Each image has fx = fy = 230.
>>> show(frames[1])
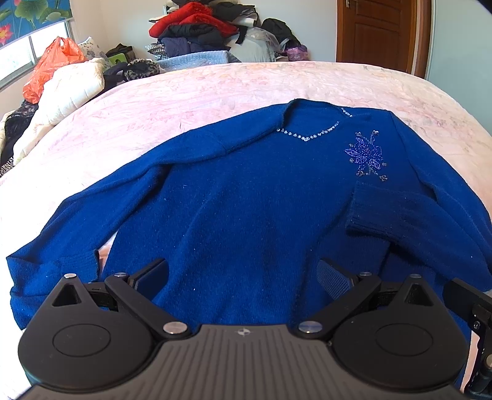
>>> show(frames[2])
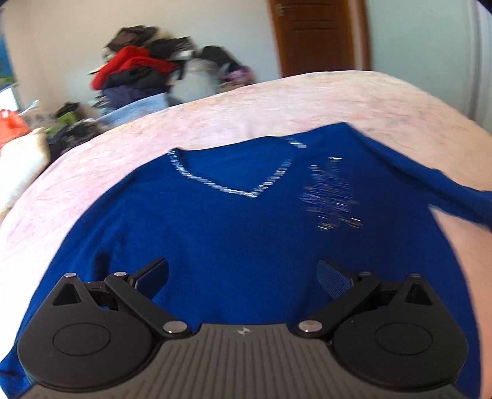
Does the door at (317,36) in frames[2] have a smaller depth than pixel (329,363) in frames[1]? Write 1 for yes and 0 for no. 0
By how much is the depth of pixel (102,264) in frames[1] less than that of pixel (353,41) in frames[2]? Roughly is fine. 161 centimeters
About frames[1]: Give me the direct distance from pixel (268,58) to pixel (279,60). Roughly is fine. 14 centimeters
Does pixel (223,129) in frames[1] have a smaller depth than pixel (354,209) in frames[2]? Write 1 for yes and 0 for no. 0
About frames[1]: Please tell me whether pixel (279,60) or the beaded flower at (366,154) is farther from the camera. pixel (279,60)
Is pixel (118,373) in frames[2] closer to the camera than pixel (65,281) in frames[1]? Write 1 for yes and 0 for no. 1
